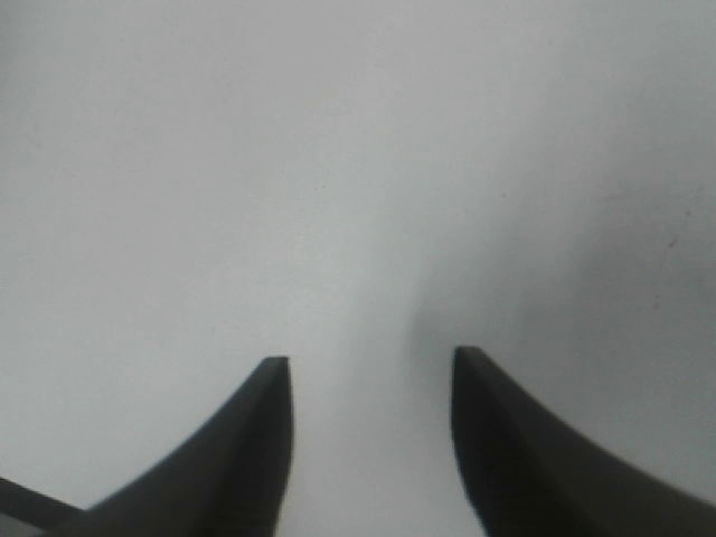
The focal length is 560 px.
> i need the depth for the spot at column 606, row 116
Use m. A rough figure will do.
Approximately 0.20 m
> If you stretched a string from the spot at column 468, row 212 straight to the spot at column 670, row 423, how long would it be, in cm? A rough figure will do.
Approximately 10 cm
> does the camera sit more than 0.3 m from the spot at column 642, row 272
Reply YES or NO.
NO
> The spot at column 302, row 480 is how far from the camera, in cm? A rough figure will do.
Approximately 21 cm
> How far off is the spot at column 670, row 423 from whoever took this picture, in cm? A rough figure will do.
Approximately 19 cm
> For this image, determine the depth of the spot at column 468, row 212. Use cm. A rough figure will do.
Approximately 20 cm
